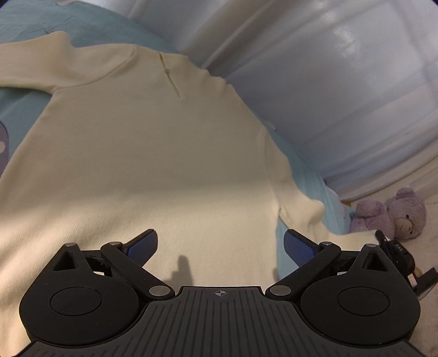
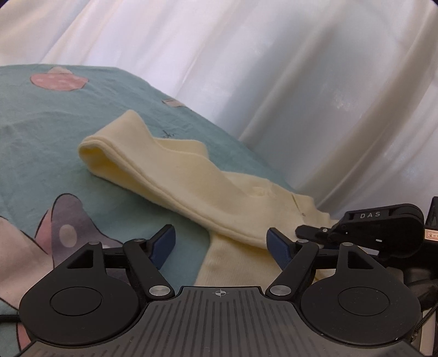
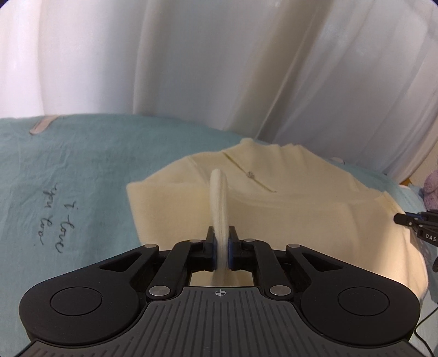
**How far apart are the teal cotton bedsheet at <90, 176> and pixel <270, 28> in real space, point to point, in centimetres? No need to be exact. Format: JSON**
{"answer_cm": 32}

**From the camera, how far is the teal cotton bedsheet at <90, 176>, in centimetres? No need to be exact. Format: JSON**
{"answer_cm": 21}

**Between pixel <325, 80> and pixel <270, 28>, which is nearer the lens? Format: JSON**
{"answer": "pixel <270, 28>"}

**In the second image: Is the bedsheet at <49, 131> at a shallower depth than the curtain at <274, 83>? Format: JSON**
{"answer": true}

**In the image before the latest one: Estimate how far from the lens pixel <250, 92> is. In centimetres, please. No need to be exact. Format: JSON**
{"answer_cm": 43}

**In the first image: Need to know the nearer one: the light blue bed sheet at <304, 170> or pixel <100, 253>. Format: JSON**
{"answer": "pixel <100, 253>"}

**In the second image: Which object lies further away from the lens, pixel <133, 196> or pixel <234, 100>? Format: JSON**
{"answer": "pixel <234, 100>"}

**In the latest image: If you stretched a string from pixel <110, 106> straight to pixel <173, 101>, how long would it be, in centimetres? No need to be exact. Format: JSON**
{"answer_cm": 12}

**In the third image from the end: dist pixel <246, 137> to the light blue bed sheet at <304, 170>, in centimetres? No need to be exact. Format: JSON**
{"answer_cm": 21}

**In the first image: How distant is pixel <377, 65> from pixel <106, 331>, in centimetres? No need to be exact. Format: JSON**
{"answer_cm": 65}

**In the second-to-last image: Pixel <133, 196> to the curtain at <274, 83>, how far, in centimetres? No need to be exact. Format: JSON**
{"answer_cm": 38}

